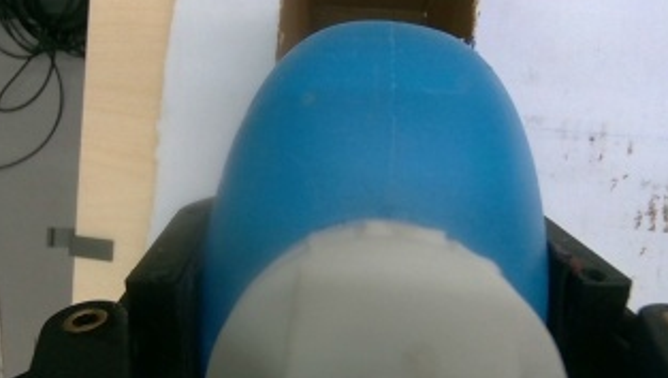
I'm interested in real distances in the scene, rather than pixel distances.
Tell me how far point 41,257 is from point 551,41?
124.9 centimetres

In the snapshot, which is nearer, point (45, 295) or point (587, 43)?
point (587, 43)

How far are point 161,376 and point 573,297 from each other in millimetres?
67

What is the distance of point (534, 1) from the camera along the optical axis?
15.58 inches

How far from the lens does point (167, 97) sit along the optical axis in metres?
0.42

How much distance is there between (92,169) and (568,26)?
1.469 feet

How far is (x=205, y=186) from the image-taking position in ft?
1.38

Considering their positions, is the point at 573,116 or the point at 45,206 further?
the point at 45,206

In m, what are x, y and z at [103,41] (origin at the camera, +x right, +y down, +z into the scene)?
(-0.221, -0.141, 0.433)

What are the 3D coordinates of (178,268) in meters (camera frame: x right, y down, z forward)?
(-0.025, 0.013, 0.072)

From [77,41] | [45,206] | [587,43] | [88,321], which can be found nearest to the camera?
[88,321]

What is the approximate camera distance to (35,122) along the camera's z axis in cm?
113.7

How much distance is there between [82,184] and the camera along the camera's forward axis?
1.453 feet

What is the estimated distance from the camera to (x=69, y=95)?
3.700ft

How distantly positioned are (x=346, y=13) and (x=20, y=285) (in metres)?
1.22

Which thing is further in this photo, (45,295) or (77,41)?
(45,295)

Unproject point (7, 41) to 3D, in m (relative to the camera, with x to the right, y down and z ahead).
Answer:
(-0.826, -0.373, 1.126)

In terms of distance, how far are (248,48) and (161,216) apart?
0.17 meters

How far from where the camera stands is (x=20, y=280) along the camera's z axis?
1164 mm

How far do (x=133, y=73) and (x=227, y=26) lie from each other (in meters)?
0.10

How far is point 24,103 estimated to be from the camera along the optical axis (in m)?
1.13

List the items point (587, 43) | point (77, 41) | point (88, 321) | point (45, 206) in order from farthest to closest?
point (45, 206) → point (77, 41) → point (587, 43) → point (88, 321)

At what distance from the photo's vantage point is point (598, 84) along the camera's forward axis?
397 mm
